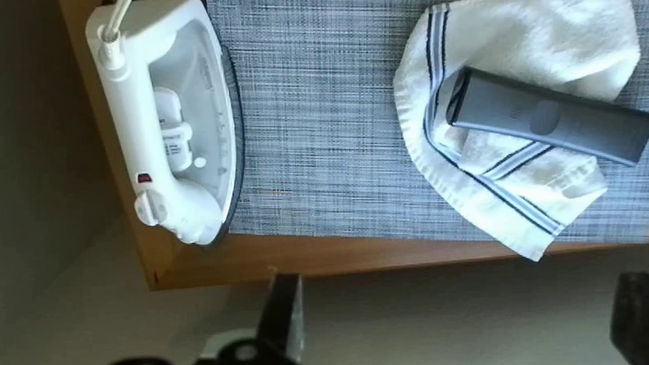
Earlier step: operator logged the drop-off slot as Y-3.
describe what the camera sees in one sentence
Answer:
A wooden-edged surface with a grey woven covering holds a white clothes iron and a crumpled white striped cloth with a dark rectangular object on it.
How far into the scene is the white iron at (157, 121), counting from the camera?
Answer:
about 48.3 cm
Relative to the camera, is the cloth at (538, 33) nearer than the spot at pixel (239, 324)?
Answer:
yes
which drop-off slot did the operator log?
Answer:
Y-3
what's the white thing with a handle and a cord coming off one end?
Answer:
a clothes iron
